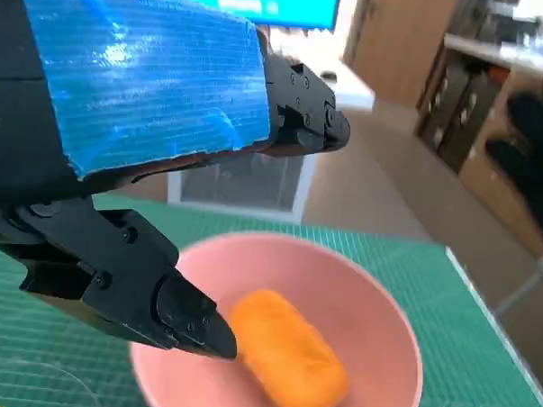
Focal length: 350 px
**If I'm looking through this camera, how far away is the bowl at (x=379, y=302)?
[A] 285 mm
[B] 539 mm
[C] 1935 mm
[D] 1021 mm**
[A] 285 mm

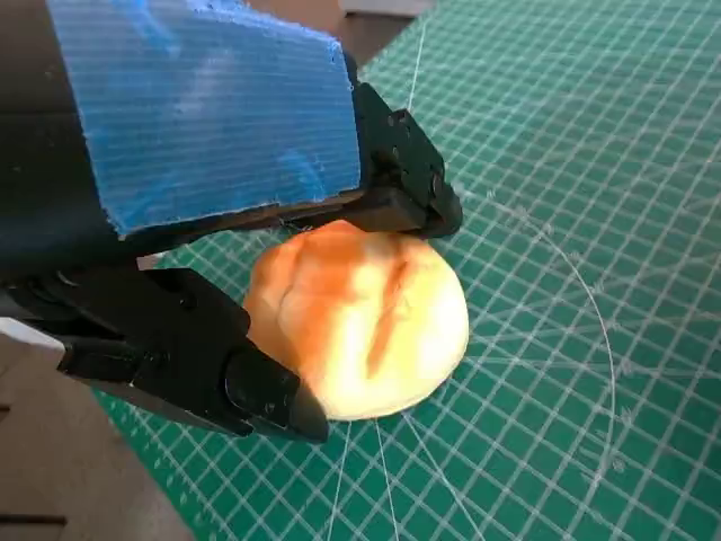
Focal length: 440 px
**If I'm looking through this camera, how far away is the round golden bun at (x=361, y=321)?
[A] 136 mm
[B] 88 mm**
[A] 136 mm

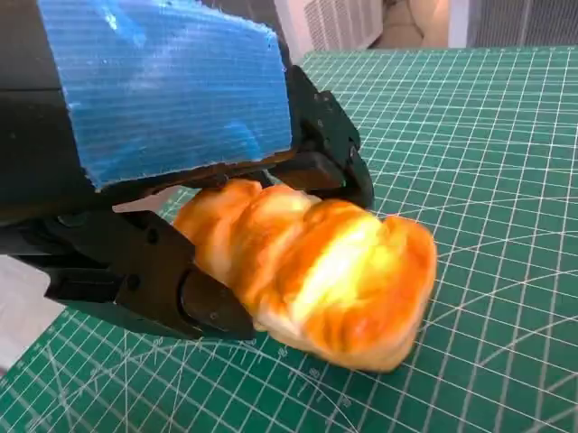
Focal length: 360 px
**If I'm looking through this camera, how far away is the twisted golden bread roll at (x=317, y=271)?
[A] 308 mm
[B] 112 mm
[C] 185 mm
[D] 67 mm**
[B] 112 mm

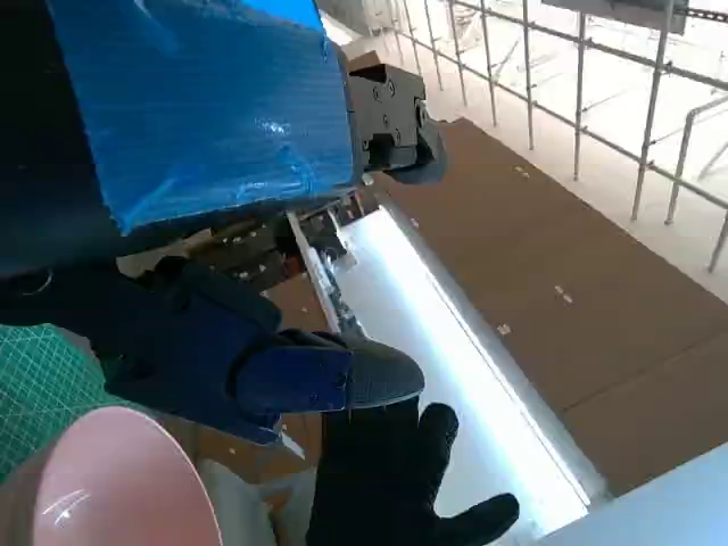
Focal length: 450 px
**If I'm looking through this camera, how far away is the point at (x=712, y=199)?
[A] 2299 mm
[B] 4460 mm**
[A] 2299 mm

